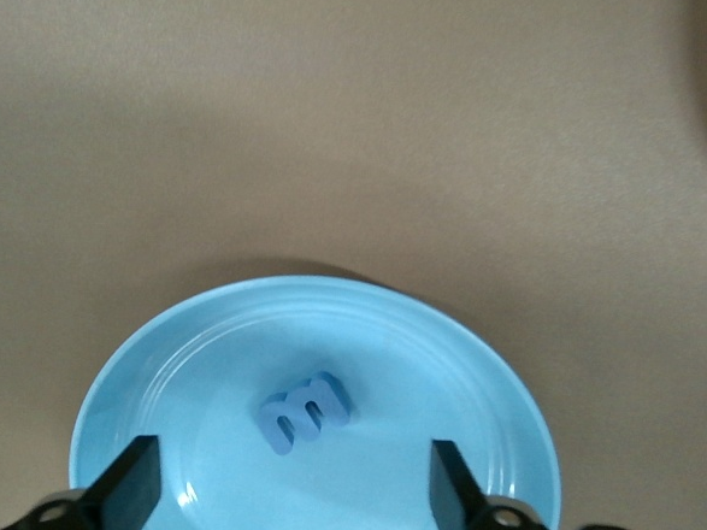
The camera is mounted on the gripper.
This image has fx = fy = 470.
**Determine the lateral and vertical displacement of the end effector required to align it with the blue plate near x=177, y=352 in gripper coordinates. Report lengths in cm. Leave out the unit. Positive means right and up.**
(-4.8, 3.4)

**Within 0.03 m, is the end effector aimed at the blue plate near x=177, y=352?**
no

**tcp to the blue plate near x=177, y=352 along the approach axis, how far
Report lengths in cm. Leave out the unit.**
2.3

